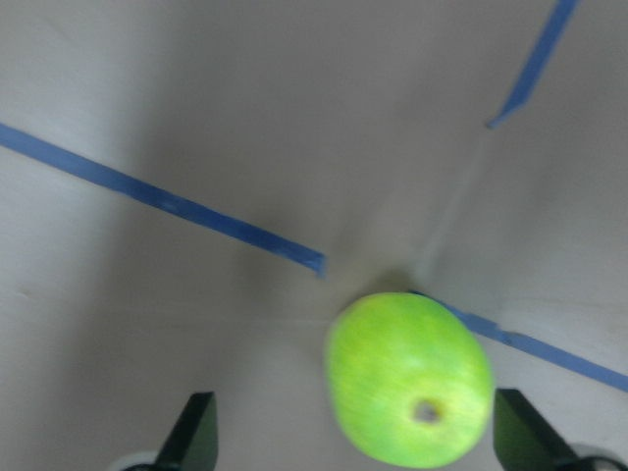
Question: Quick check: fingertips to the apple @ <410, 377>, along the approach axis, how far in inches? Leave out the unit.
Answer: 1.2

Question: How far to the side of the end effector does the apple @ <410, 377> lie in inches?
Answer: right by 1.1

